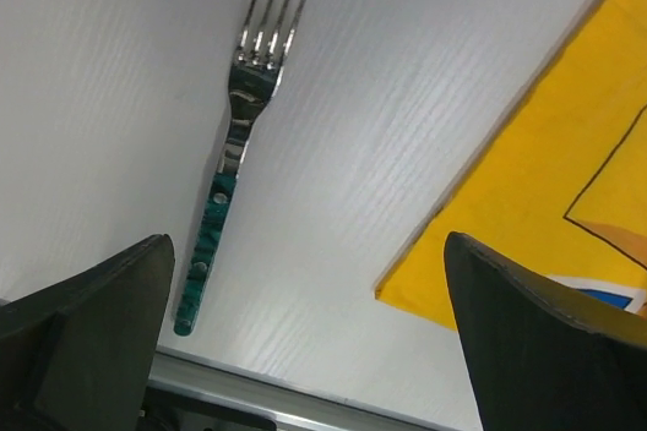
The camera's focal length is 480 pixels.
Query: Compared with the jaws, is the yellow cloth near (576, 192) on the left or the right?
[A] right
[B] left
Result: [A] right
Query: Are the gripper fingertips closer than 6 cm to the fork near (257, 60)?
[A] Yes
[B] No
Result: [B] No
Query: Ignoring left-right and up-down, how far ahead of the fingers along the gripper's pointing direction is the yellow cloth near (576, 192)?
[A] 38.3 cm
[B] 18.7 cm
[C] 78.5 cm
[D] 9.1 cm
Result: [D] 9.1 cm
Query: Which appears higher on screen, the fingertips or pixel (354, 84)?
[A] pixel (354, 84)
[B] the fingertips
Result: [A] pixel (354, 84)
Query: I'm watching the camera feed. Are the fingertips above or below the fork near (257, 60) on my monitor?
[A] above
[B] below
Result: [B] below
